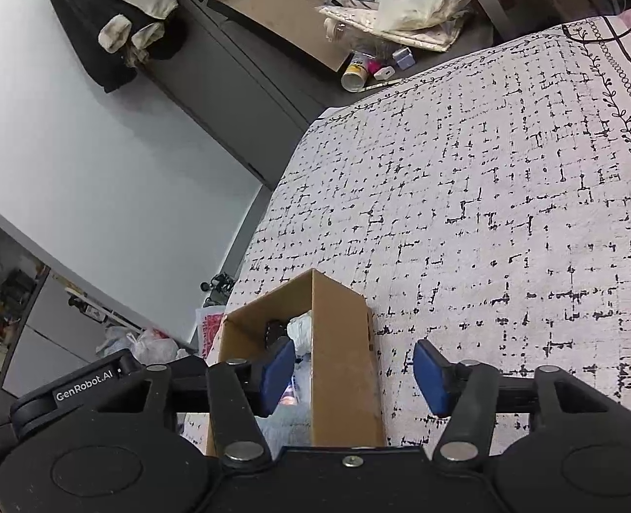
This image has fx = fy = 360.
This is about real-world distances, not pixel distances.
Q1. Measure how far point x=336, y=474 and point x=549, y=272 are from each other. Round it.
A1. Approximately 29 centimetres.

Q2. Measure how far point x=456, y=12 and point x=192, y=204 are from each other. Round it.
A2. Approximately 133 centimetres.

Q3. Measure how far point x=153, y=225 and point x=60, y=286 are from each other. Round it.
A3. Approximately 125 centimetres.

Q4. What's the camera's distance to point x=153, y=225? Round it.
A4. Depth: 145 centimetres.

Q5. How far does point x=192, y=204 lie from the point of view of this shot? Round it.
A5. Close to 160 centimetres.

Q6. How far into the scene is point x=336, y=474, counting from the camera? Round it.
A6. Depth: 5 centimetres.

